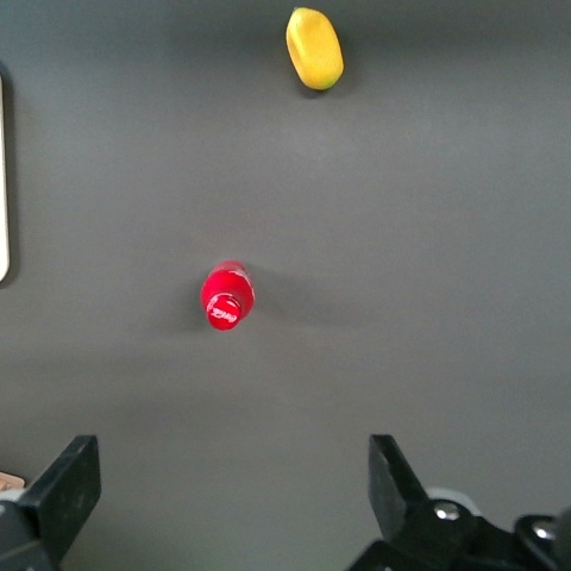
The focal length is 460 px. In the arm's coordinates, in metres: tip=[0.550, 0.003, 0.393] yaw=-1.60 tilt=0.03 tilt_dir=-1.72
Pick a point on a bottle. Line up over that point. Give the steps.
Bottle: at (226, 296)
Going straight down, the gripper lands at: (238, 312)
Gap right in the image ≈ -0.010 m
Gap up in the image ≈ 0.012 m
Image right, in the arm's axes = (cos(yaw), sin(yaw)) = (cos(-1.60), sin(-1.60)) = (-0.029, -1.000)
Image up, in the arm's axes = (-sin(yaw), cos(yaw)) = (1.000, -0.029)
Move = gap right × image right + gap up × image up = -0.010 × (-0.029, -1.000) + 0.012 × (1.000, -0.029) = (0.012, 0.010) m
Target = tip + move = (0.550, 0.003) + (0.012, 0.010) = (0.562, 0.013) m
Length of the move = √(0.012² + 0.010²) = 0.016 m
Lined up before moving (within 0.02 m)? 0.016 < 0.02, so yes
